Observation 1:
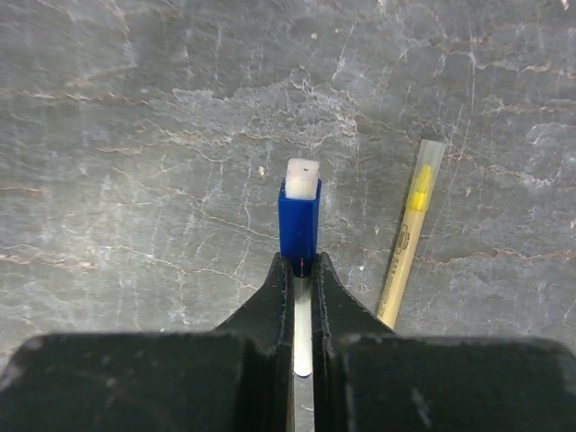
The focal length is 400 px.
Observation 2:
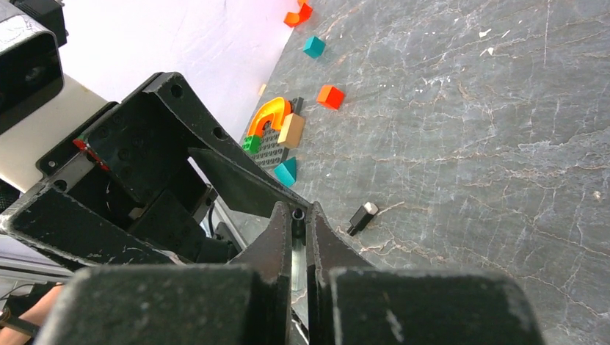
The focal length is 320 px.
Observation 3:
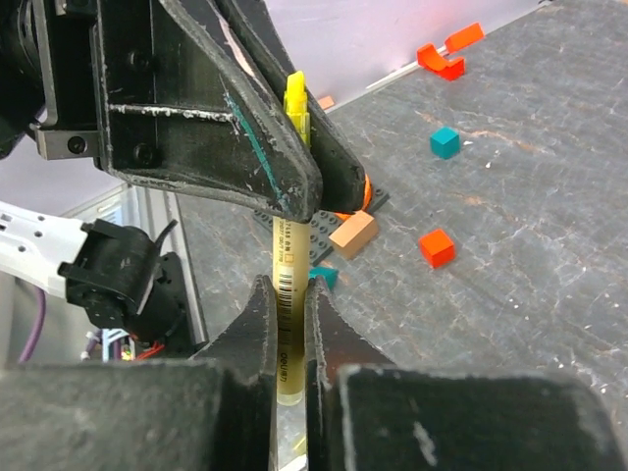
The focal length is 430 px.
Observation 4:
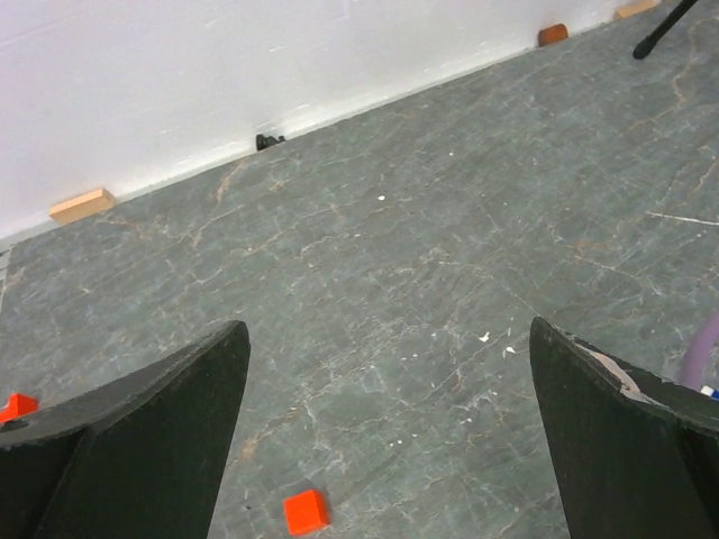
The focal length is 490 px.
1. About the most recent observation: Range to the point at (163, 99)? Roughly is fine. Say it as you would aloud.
Fifty-nine centimetres
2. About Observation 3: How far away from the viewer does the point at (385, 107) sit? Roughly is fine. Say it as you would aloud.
Sixty-two centimetres
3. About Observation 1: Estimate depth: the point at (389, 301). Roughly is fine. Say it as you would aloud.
Twenty-three centimetres
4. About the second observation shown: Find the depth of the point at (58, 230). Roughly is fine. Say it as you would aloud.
Twelve centimetres
